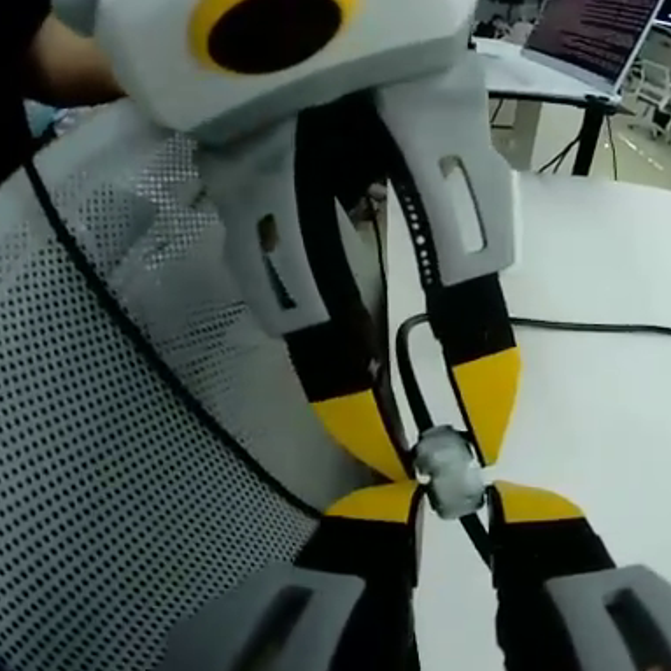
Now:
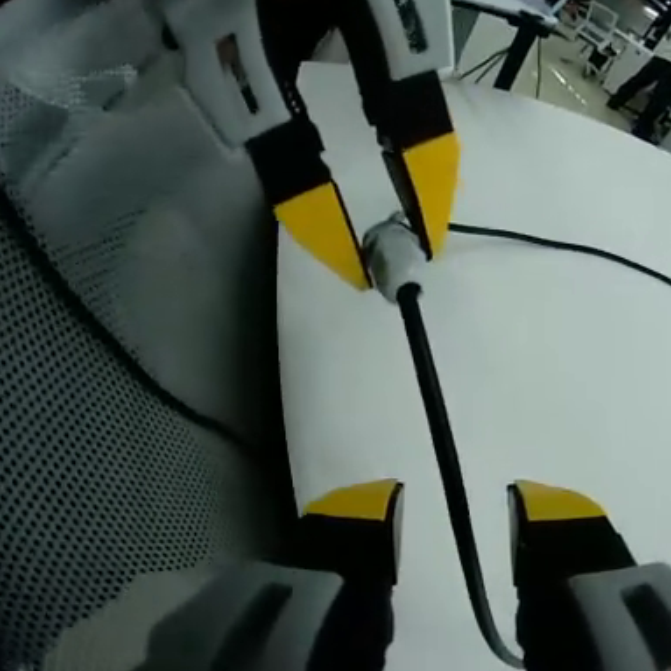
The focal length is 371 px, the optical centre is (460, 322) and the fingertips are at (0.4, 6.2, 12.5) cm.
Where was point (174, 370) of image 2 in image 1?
[288, 460]
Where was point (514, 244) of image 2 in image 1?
[600, 335]
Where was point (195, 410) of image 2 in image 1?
[304, 501]
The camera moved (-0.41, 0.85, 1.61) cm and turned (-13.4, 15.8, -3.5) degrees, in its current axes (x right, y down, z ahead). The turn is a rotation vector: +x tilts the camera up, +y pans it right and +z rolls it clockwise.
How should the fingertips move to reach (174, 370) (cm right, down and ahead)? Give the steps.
Same point in image 1: (288, 460)
Lens distortion: too large to triangulate
Estimated depth ≈ 13.3 cm
Right of the camera ≈ -13.3 cm
Down from the camera ≈ 2.2 cm
From the fingertips = (right, down, depth) − fingertips = (-13.3, 2.2, 13.3) − (0.4, 6.2, 12.5) = (-13.7, -4.0, 0.8) cm
Between the fingers? no
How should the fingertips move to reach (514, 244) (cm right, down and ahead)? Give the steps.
Same point in image 1: (600, 335)
Lens distortion: too large to triangulate
Estimated depth ≈ 32.6 cm
Right of the camera ≈ 4.8 cm
Down from the camera ≈ -7.1 cm
From the fingertips = (right, down, depth) − fingertips = (4.8, -7.1, 32.6) − (0.4, 6.2, 12.5) = (4.4, -13.3, 20.1) cm
Between the fingers? no
